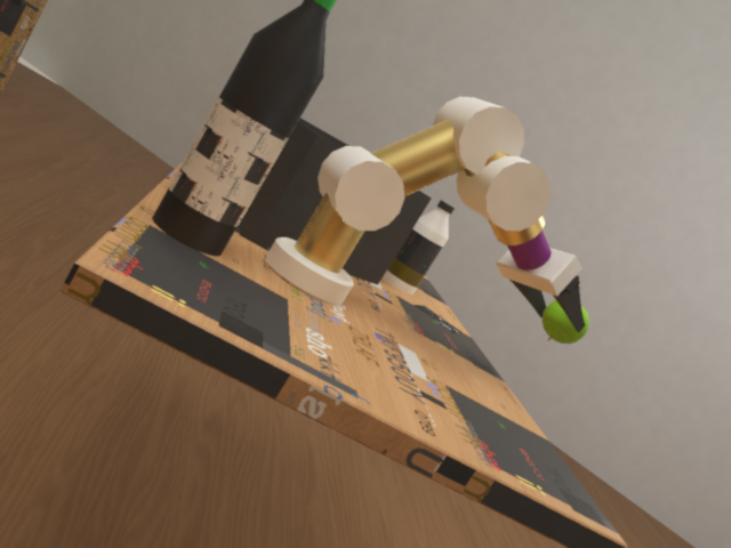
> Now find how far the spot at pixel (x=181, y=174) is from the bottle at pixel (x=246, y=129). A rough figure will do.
Approx. 91 millimeters
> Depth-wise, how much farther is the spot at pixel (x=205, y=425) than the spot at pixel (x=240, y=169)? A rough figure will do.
Approx. 1143 millimeters
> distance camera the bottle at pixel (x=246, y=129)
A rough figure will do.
Approx. 809 millimeters
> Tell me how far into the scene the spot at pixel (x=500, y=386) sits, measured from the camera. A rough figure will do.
Approx. 1087 millimeters
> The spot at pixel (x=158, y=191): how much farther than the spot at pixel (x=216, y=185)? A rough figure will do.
Approx. 178 millimeters
